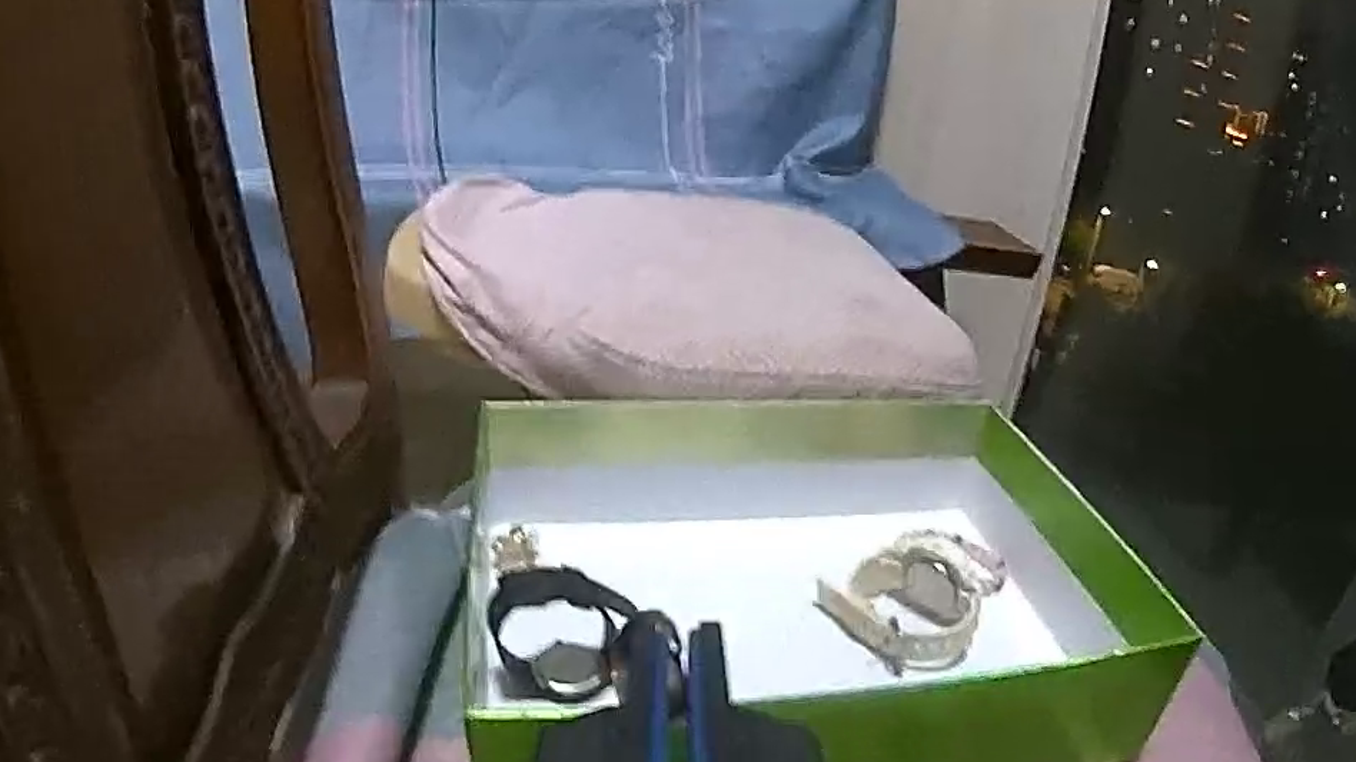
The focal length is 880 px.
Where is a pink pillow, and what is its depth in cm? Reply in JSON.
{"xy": [585, 290], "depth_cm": 53.6}
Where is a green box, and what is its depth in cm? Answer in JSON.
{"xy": [999, 729], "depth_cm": 28.5}
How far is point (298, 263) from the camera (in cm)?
34.3
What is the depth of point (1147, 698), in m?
0.30
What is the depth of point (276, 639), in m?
0.25
